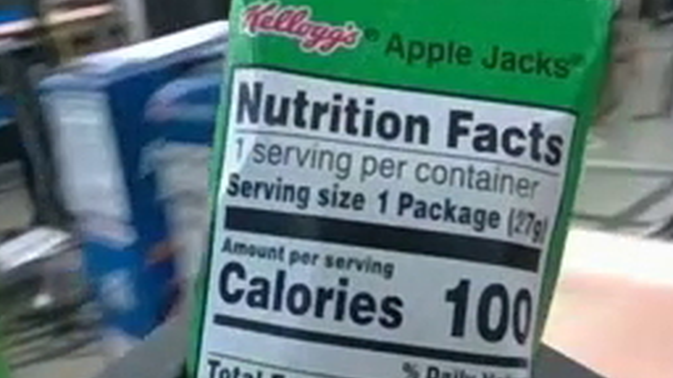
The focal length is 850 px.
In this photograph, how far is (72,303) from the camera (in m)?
2.92

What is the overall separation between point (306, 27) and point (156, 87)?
18.8cm

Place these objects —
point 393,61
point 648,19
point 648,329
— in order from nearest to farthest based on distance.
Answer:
point 393,61 < point 648,329 < point 648,19

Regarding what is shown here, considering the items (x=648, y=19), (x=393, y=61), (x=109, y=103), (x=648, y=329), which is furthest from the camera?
(x=648, y=19)

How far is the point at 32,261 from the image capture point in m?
3.17

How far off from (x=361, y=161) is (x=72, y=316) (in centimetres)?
291.3

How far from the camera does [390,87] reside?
0.275 feet

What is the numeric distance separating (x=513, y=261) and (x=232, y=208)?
2.8cm

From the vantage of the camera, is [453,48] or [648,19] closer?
[453,48]

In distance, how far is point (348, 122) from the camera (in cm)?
8.4

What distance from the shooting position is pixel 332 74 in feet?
0.28

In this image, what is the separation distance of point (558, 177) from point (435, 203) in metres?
0.01

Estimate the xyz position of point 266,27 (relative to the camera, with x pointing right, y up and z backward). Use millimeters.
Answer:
(-7, 16, -84)

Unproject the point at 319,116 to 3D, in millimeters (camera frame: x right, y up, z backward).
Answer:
(-2, 7, -84)

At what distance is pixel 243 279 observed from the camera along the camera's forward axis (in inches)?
3.34

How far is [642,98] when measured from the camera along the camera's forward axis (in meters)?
4.63

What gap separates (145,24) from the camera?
17.492 ft

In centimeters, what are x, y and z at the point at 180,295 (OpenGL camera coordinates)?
(-5.2, -3.5, -27.6)

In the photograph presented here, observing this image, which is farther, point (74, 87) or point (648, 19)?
point (648, 19)

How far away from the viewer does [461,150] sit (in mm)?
84

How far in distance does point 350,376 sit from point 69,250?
338.8cm

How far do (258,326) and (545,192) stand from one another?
0.102ft

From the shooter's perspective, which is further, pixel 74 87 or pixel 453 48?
pixel 74 87
